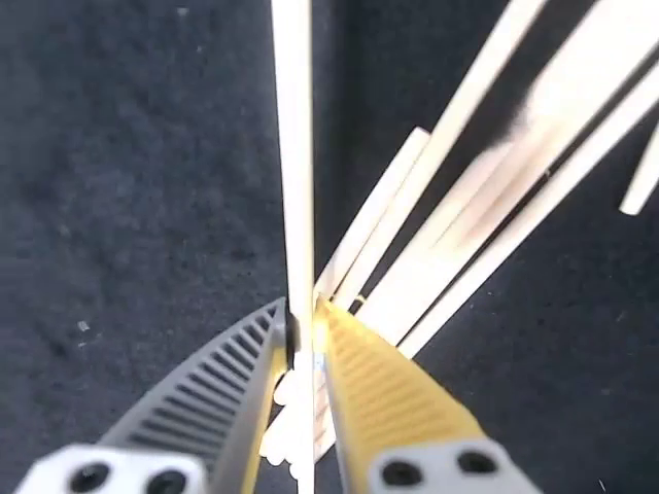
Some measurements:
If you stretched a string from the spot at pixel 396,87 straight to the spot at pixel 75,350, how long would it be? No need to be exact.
12 centimeters
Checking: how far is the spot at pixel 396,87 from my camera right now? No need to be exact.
11 centimeters
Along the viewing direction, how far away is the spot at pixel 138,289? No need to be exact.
14 centimeters
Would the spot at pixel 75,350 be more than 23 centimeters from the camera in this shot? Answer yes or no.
no
